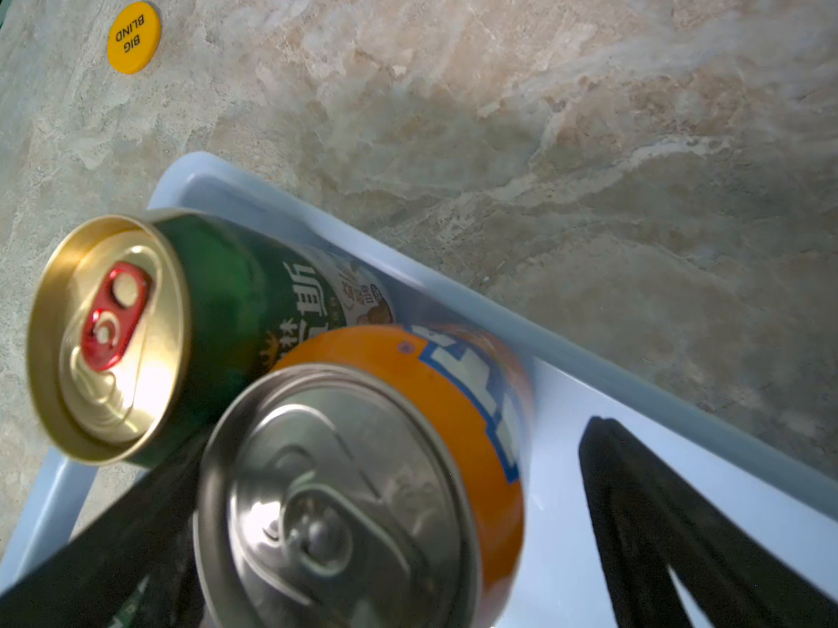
Question: Tool tip moves 10 centimeters along its heading. Still short of the yellow disc located at <136, 29> afterwards? (Y/N)
Answer: Y.

Question: For the yellow disc located at <136, 29>, what's the left/right correction for the gripper, in cm?
Answer: left by 20.0

